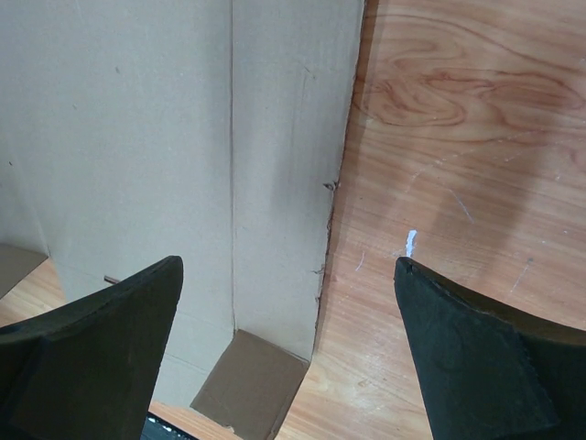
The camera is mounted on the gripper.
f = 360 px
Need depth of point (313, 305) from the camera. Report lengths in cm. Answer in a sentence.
The photo places point (313, 305) at a depth of 21.6 centimeters.

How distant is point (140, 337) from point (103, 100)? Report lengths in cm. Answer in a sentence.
The actual distance between point (103, 100) and point (140, 337) is close to 15.4 centimeters.

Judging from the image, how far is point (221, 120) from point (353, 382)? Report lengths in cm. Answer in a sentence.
The distance separating point (221, 120) and point (353, 382) is roughly 18.4 centimeters.

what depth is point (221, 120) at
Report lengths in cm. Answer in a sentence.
Point (221, 120) has a depth from the camera of 18.2 centimeters.

